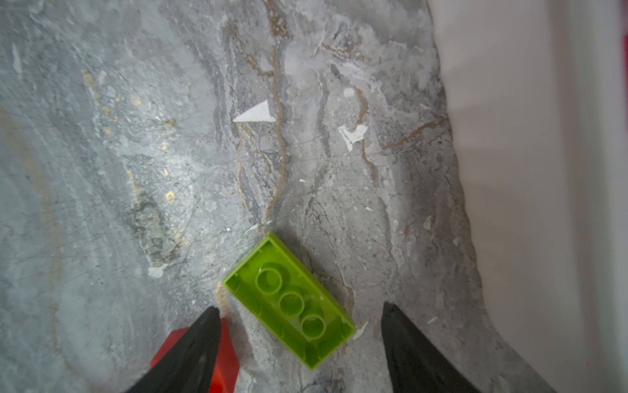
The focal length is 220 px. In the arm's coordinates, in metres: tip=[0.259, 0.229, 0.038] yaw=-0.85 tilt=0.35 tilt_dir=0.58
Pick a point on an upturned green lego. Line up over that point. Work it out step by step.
Upturned green lego: at (289, 301)
Going straight down, the gripper lands at: (302, 300)
Offset right in the picture ≈ -0.006 m
Offset up in the picture ≈ -0.003 m
Picture right, in the arm's axes = (cos(yaw), sin(yaw)) = (cos(-0.85), sin(-0.85)) = (0.660, -0.751)
Picture up, in the arm's axes = (-sin(yaw), cos(yaw)) = (0.751, 0.660)
Move = offset right * picture right + offset up * picture up = -0.006 * (0.660, -0.751) + (-0.003) * (0.751, 0.660) = (-0.006, 0.003) m
Goal = tip + move = (0.259, 0.229) + (-0.006, 0.003) = (0.253, 0.232) m
Length of the move = sqrt((-0.006)^2 + 0.003^2) = 0.007 m
Lined up to begin with (within 0.02 m)? 0.007 < 0.02, so yes
